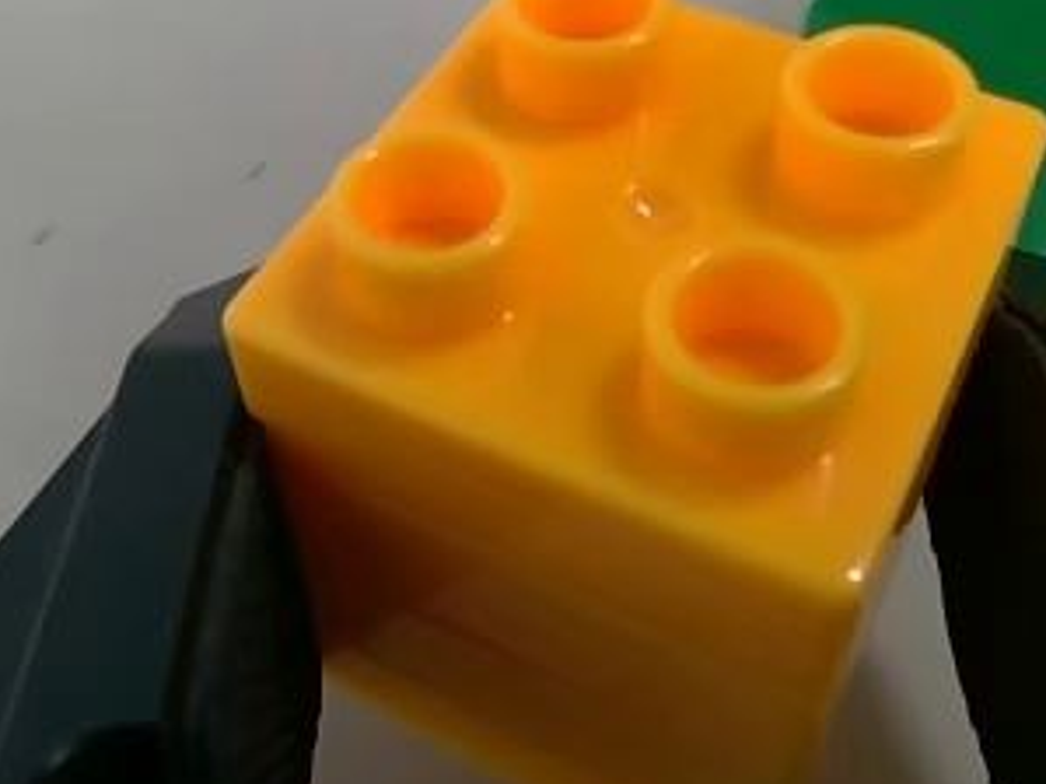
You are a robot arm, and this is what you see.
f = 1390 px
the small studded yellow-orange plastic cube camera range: 7 cm
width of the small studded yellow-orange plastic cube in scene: 3 cm
